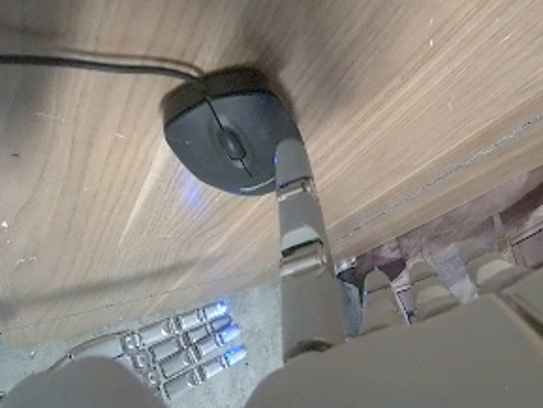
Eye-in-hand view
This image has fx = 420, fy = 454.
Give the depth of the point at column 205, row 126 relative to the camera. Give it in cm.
19.6 centimeters
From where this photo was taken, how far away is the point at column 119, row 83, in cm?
18.7 centimeters
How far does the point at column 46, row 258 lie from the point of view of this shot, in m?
0.372 meters
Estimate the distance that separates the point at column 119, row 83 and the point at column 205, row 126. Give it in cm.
3.6 centimeters
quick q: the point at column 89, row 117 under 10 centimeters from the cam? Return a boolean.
false
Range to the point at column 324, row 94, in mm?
237 millimeters
